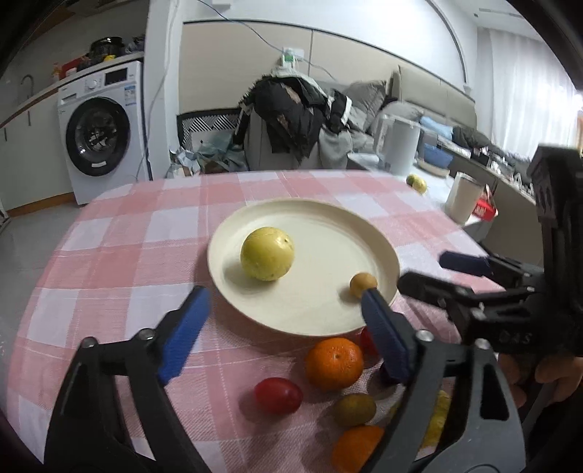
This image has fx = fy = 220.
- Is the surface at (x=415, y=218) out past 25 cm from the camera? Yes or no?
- yes
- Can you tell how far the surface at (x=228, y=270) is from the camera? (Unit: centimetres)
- Somewhere near 21.3 cm.
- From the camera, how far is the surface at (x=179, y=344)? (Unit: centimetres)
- 7.1 cm from the camera.
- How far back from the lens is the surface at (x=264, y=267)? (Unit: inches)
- It's about 7.4 in away.
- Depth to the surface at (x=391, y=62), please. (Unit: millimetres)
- 1665 mm or so.
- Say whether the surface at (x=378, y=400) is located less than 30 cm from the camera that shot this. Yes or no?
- yes
